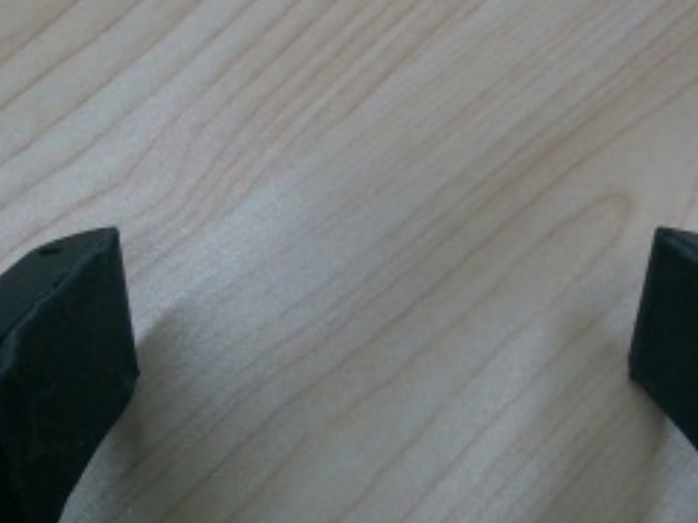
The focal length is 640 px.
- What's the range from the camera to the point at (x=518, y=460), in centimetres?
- 10.0 cm
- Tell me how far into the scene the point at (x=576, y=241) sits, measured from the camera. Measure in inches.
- 4.6 in
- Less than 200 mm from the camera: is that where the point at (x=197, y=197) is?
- yes
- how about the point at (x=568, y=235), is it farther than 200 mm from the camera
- no
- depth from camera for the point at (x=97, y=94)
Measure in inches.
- 5.0 in
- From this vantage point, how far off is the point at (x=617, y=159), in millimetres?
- 124 mm
